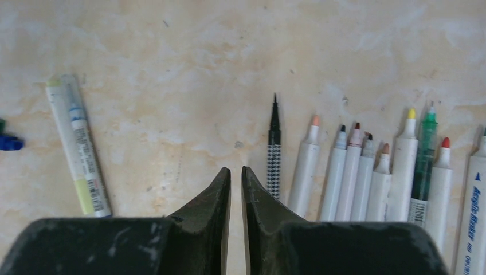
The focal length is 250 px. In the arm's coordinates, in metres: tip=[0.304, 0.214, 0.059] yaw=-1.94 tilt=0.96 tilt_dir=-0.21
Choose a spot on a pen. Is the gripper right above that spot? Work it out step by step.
Pen: pixel (274, 132)
Where the gripper would land: (249, 169)
Gap right in the image ≈ 0.020 m
Gap up in the image ≈ 0.028 m
Image right, in the arm's axes = (cos(yaw), sin(yaw)) = (cos(-1.94), sin(-1.94)) = (-0.361, -0.933)
Image up, in the arm's axes = (-sin(yaw), cos(yaw)) = (0.933, -0.361)
Move = gap right × image right + gap up × image up = 0.020 × (-0.361, -0.933) + 0.028 × (0.933, -0.361) = (0.019, -0.029) m
New position = tip + move = (0.304, 0.214) + (0.019, -0.029) = (0.323, 0.185) m
Distance to move = √(0.019² + (-0.029)²) = 0.035 m
Lined up (within 0.02 m)? 0.035 ≥ 0.02, so no
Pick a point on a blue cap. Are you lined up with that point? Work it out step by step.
Blue cap: pixel (11, 143)
Where the gripper would land: (249, 169)
Gap right in the image ≈ -0.221 m
Gap up in the image ≈ 0.022 m
Image right, in the arm's axes = (cos(yaw), sin(yaw)) = (cos(-1.94), sin(-1.94)) = (-0.361, -0.933)
Image up, in the arm's axes = (-sin(yaw), cos(yaw)) = (0.933, -0.361)
Move = gap right × image right + gap up × image up = -0.221 × (-0.361, -0.933) + 0.022 × (0.933, -0.361) = (0.100, 0.198) m
New position = tip + move = (0.304, 0.214) + (0.100, 0.198) = (0.404, 0.412) m
Distance to move = √(0.100² + 0.198²) = 0.222 m
Lined up (within 0.02 m)? 0.222 ≥ 0.02, so no
